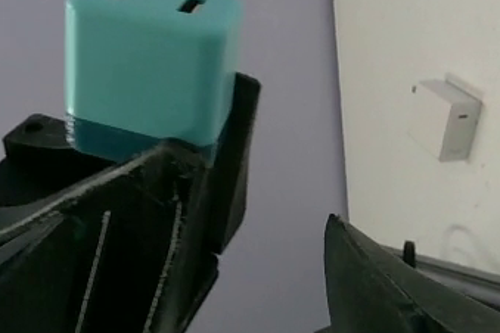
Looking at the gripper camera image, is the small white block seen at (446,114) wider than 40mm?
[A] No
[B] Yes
B
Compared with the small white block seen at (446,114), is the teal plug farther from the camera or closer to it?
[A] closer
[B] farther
A
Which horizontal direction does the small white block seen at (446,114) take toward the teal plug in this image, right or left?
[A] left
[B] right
A
